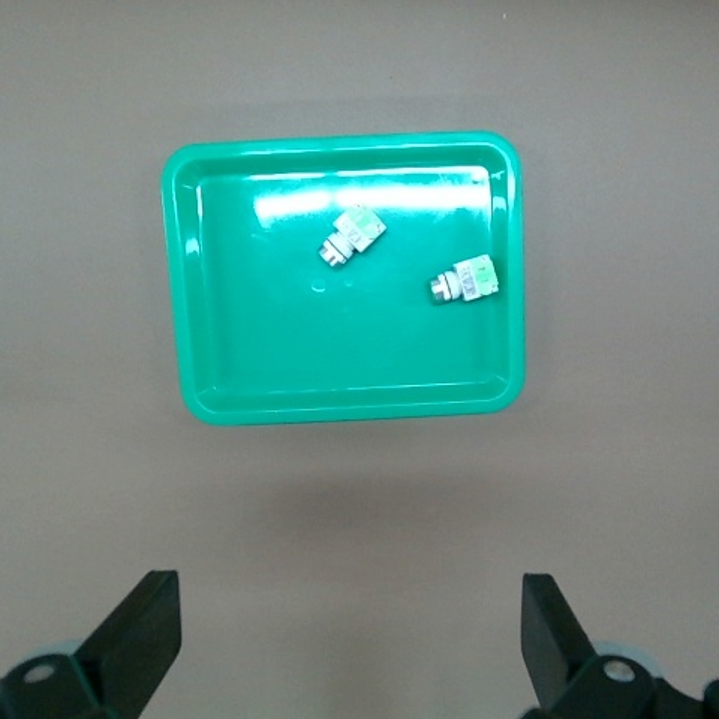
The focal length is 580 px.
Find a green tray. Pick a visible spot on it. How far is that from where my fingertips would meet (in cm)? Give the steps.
Where the fingertips would meet: at (353, 585), depth: about 16.4 cm
Green tray: at (286, 337), depth: about 58.3 cm
Forward = object depth - fingertip depth = 58.3 - 16.4 = 41.9 cm
Right of the fingertips: about -9.3 cm
Down from the fingertips: about -9.1 cm
Total distance = sqrt(forward^2 + right^2 + down^2) = sqrt(41.9^2 + (-9.3)^2 + (-9.1)^2) = 43.9 cm
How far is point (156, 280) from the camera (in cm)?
57.4
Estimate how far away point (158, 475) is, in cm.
60.2
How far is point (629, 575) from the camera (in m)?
0.626
